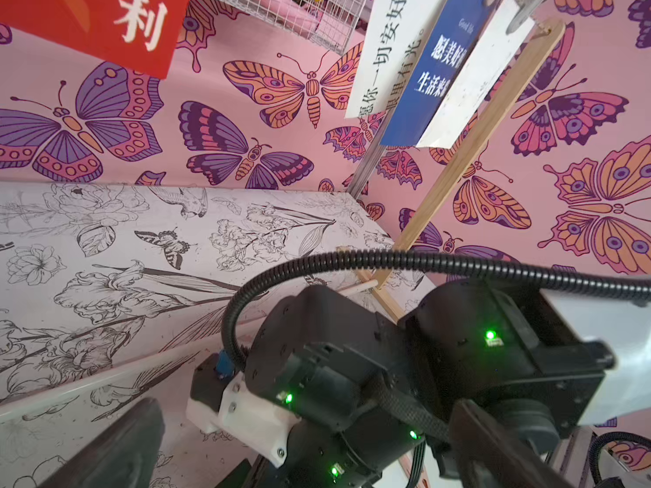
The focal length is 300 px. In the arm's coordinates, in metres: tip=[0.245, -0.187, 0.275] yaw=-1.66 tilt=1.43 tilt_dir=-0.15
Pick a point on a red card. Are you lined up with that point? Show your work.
Red card: pixel (121, 26)
Going straight down, the gripper lands: below the picture
Error right in the picture ≈ -0.112 m
Error up in the picture ≈ 0.111 m
Picture right, in the arm's axes = (cos(yaw), sin(yaw)) = (cos(-1.66), sin(-1.66)) = (-0.089, -0.996)
Picture up, in the arm's axes = (-sin(yaw), cos(yaw)) = (0.996, -0.089)
Move = error right × picture right + error up × picture up = -0.112 × (-0.089, -0.996) + 0.111 × (0.996, -0.089) = (0.121, 0.102) m
New position = tip + move = (0.245, -0.187) + (0.121, 0.102) = (0.366, -0.085) m
Length of the move = √(0.121² + 0.102²) = 0.158 m
Lined up (within 0.02 m)? 0.158 ≥ 0.02, so no
